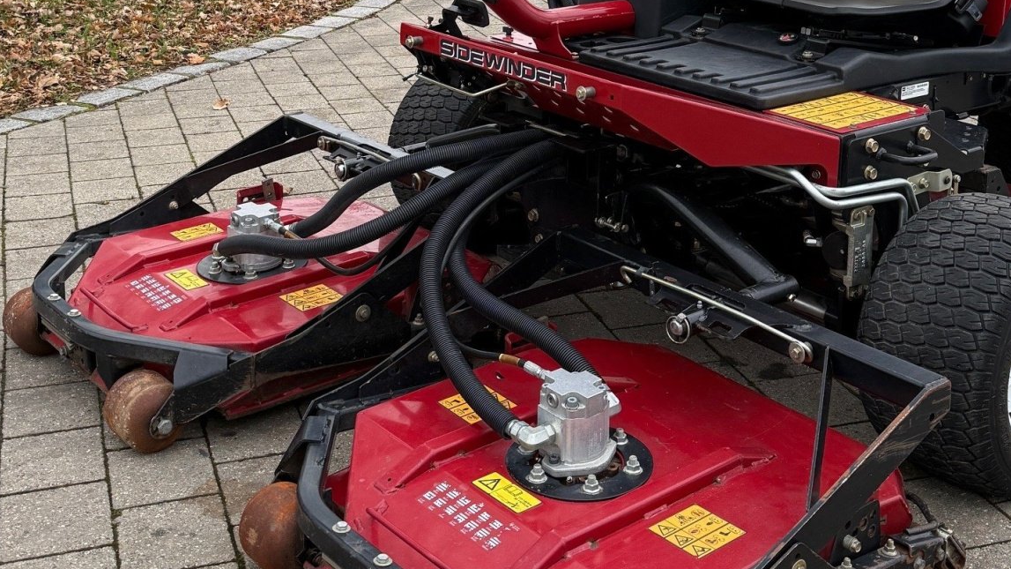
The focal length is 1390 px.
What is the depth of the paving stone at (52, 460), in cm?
311.7
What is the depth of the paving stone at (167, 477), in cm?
306.2
